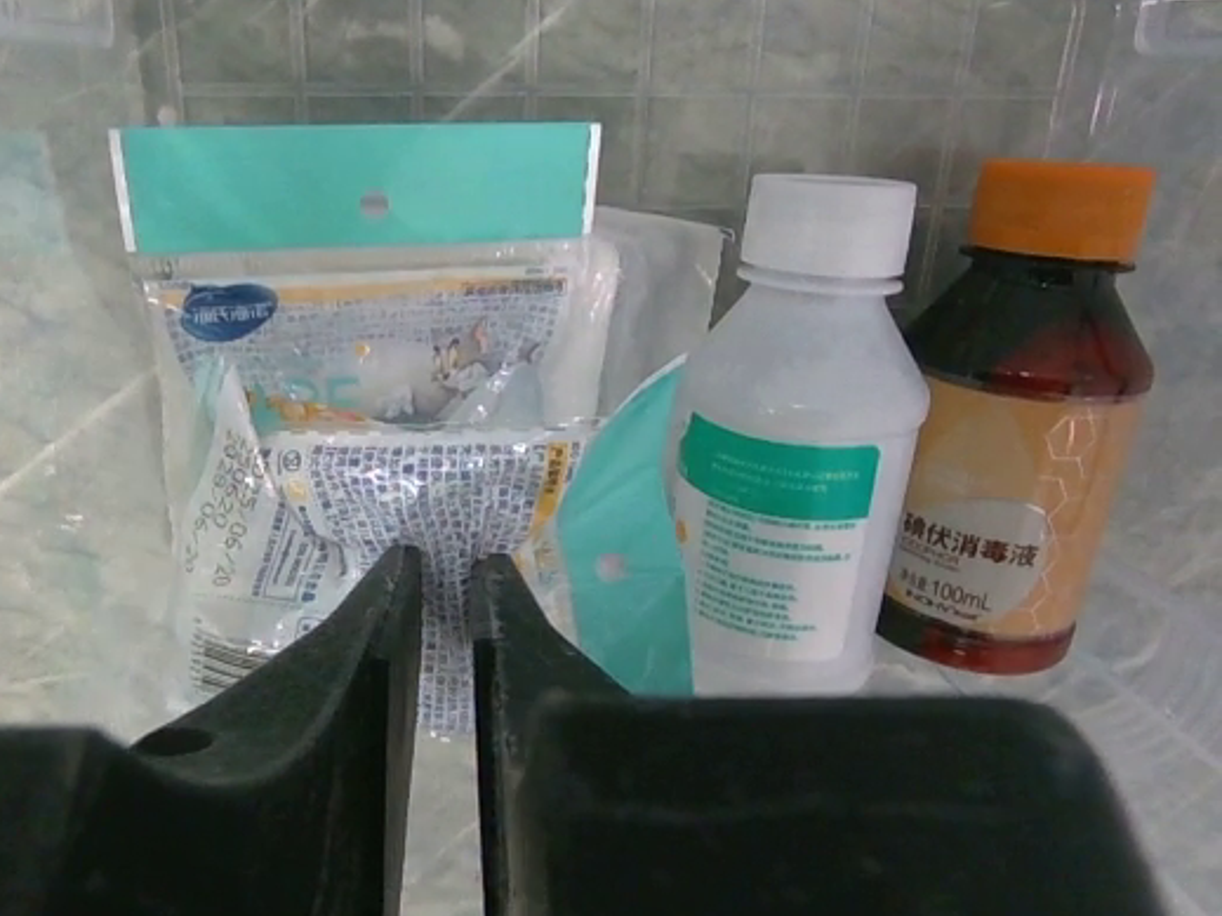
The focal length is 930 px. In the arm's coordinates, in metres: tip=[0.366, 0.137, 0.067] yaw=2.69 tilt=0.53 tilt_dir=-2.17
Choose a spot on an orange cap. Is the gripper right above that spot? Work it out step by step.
Orange cap: pixel (1060, 210)
Going straight down, the gripper lands at: (467, 557)
Error right in the image ≈ 0.108 m
Error up in the image ≈ 0.052 m
Image right, in the arm's axes = (cos(yaw), sin(yaw)) = (cos(2.69), sin(2.69)) = (-0.900, 0.436)
Image up, in the arm's axes = (-sin(yaw), cos(yaw)) = (-0.436, -0.900)
Move = error right × image right + error up × image up = 0.108 × (-0.900, 0.436) + 0.052 × (-0.436, -0.900) = (-0.120, 0.000) m
New position = tip + move = (0.366, 0.137) + (-0.120, 0.000) = (0.246, 0.137) m
Distance to move = √((-0.120)² + 0.000²) = 0.120 m
Lined up (within 0.02 m)? 0.120 ≥ 0.02, so no
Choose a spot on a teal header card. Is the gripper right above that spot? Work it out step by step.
Teal header card: pixel (629, 559)
Going straight down, the gripper lands at: (467, 557)
Error right in the image ≈ 0.027 m
Error up in the image ≈ -0.003 m
Image right, in the arm's axes = (cos(yaw), sin(yaw)) = (cos(2.69), sin(2.69)) = (-0.900, 0.436)
Image up, in the arm's axes = (-sin(yaw), cos(yaw)) = (-0.436, -0.900)
Move = error right × image right + error up × image up = 0.027 × (-0.900, 0.436) + (-0.003) × (-0.436, -0.900) = (-0.023, 0.014) m
New position = tip + move = (0.366, 0.137) + (-0.023, 0.014) = (0.343, 0.151) m
Distance to move = √((-0.023)² + 0.014²) = 0.027 m
Lined up (within 0.02 m)? 0.027 ≥ 0.02, so no
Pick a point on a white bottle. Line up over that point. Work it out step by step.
White bottle: pixel (799, 460)
Going straight down, the gripper lands at: (467, 557)
Error right in the image ≈ 0.060 m
Error up in the image ≈ 0.010 m
Image right, in the arm's axes = (cos(yaw), sin(yaw)) = (cos(2.69), sin(2.69)) = (-0.900, 0.436)
Image up, in the arm's axes = (-sin(yaw), cos(yaw)) = (-0.436, -0.900)
Move = error right × image right + error up × image up = 0.060 × (-0.900, 0.436) + 0.010 × (-0.436, -0.900) = (-0.058, 0.017) m
New position = tip + move = (0.366, 0.137) + (-0.058, 0.017) = (0.308, 0.154) m
Distance to move = √((-0.058)² + 0.017²) = 0.060 m
Lined up to begin with (within 0.02 m)? 0.060 ≥ 0.02, so no
